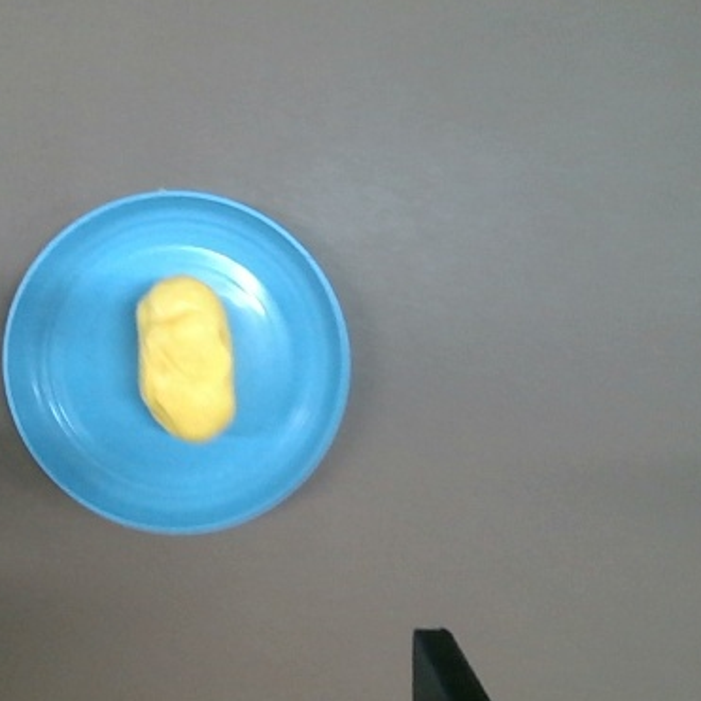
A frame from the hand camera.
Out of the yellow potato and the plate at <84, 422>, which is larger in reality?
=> plate
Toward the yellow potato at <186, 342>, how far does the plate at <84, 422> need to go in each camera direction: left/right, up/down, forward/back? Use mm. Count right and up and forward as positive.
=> (+65, +45, -50)
